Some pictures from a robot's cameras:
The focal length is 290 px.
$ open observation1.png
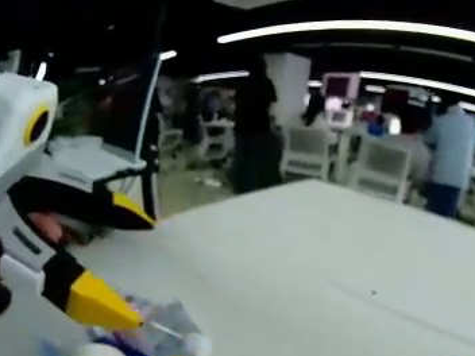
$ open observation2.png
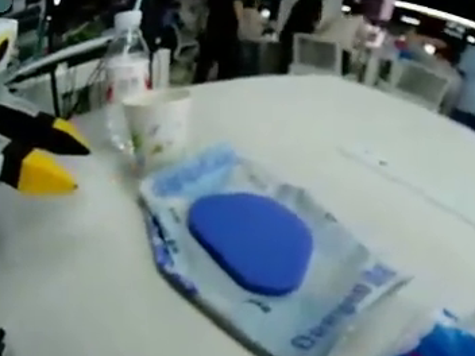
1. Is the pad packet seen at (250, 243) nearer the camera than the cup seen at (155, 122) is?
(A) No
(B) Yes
B
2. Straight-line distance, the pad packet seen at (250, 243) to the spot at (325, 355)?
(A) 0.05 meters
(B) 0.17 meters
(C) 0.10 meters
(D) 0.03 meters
C
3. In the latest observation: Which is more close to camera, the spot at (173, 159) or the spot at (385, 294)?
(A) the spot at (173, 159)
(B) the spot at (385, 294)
B
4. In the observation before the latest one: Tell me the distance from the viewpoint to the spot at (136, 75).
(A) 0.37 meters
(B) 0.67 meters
B
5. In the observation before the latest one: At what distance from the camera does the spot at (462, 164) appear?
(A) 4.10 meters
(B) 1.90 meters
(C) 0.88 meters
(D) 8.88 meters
B
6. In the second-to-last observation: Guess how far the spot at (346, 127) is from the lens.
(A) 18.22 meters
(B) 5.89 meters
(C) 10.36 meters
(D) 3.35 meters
D
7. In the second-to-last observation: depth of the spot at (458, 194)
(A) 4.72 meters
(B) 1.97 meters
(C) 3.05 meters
B
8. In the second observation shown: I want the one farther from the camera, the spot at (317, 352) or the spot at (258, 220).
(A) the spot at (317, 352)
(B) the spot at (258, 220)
B
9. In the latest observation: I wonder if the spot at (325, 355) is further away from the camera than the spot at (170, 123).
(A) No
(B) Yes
A
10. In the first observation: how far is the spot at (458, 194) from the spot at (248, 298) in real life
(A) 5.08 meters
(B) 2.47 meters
B
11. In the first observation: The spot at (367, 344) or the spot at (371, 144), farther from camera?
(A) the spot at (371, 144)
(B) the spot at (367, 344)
A
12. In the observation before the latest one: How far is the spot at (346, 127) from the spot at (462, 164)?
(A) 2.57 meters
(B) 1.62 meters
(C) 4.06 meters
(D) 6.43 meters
B
